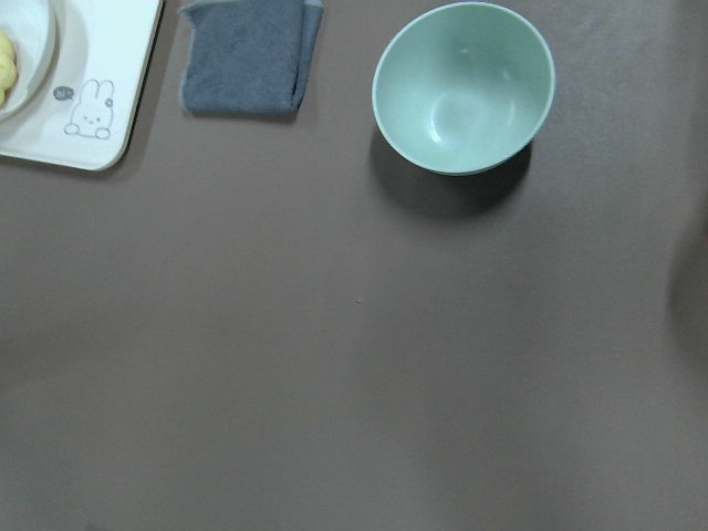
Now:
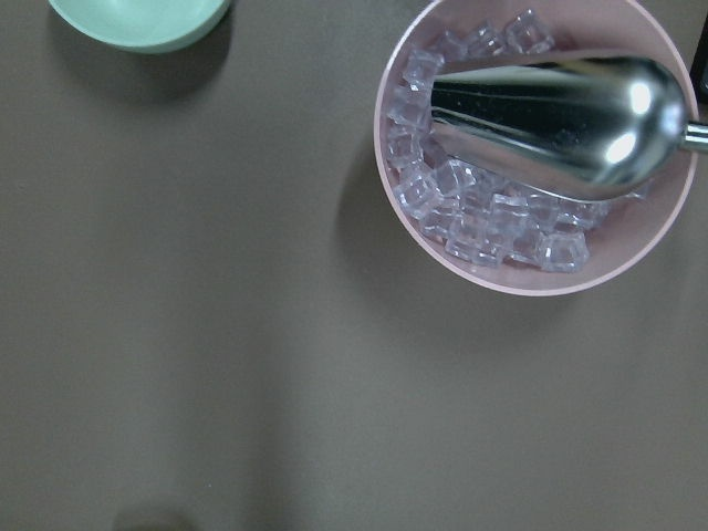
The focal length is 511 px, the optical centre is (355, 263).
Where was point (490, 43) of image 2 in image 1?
out of view
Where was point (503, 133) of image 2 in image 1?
out of view
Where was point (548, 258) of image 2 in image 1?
out of view
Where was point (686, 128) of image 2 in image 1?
out of view
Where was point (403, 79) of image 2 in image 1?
out of view
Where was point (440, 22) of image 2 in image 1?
out of view
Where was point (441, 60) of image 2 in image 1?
out of view
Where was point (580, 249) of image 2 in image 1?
out of view
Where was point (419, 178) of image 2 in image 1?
out of view
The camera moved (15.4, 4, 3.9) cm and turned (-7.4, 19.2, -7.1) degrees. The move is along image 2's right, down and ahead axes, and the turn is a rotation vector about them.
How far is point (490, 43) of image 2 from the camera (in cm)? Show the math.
Same point in image 1: out of view, so can't triangulate
Depth ≈ 33.9 cm
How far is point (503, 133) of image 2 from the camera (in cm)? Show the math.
Same point in image 1: out of view, so can't triangulate
Depth ≈ 30.4 cm
